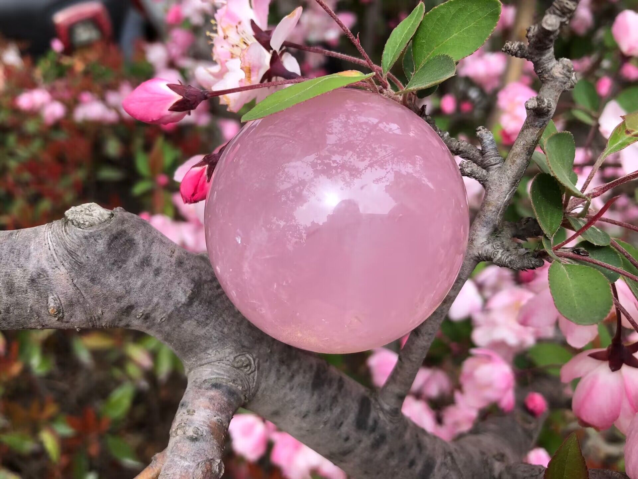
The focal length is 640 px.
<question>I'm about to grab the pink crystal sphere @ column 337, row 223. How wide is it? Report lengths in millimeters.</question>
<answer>57 mm</answer>
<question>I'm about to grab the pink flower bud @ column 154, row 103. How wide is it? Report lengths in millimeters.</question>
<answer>11 mm</answer>
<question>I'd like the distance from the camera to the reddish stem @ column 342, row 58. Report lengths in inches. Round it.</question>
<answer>6 in</answer>
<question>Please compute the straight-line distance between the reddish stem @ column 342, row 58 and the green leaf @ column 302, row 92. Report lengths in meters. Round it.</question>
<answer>0.03 m</answer>
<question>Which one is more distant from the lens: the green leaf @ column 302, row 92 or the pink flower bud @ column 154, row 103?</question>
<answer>The pink flower bud</answer>
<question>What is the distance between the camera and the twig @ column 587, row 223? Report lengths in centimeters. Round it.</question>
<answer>15 cm</answer>
